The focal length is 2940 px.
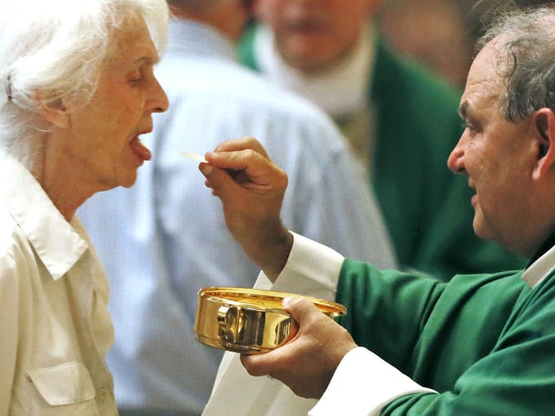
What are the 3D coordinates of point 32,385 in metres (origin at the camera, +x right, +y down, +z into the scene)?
(-0.44, 0.32, 5.21)

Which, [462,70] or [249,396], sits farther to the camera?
[462,70]

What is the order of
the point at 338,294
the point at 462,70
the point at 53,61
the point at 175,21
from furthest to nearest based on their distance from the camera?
the point at 462,70, the point at 175,21, the point at 338,294, the point at 53,61

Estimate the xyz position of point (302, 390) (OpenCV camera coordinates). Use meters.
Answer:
(0.05, 0.34, 5.55)

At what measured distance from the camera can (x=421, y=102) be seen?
370 inches

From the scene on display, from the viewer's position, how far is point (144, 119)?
18.6ft

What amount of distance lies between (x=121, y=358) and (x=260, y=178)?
1.09 metres

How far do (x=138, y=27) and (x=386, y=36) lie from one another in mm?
12447

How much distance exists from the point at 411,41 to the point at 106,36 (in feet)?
40.0

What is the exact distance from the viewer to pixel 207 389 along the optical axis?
279 inches

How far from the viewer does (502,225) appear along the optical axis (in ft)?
18.3

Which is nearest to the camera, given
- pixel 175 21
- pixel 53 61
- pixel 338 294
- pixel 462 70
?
pixel 53 61

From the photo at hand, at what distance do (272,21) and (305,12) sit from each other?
205mm

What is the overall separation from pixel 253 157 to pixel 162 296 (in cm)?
106

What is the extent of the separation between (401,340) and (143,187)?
124 cm

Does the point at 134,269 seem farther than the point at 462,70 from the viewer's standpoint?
No

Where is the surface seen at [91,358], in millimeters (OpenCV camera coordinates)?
(-353, 286, 5590)

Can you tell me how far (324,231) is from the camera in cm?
715

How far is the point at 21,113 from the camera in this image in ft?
18.1

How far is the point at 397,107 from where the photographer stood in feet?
30.9

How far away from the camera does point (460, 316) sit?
6.08m

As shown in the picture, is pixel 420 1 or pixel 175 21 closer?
pixel 175 21

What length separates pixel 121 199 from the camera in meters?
7.24
